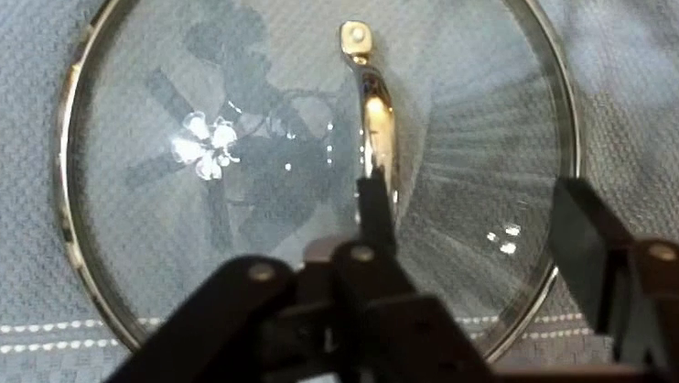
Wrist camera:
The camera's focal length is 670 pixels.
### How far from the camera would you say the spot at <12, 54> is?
11.5 inches

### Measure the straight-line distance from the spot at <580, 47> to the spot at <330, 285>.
10.8 inches

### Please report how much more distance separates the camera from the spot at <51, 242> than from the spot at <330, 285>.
6.9 inches

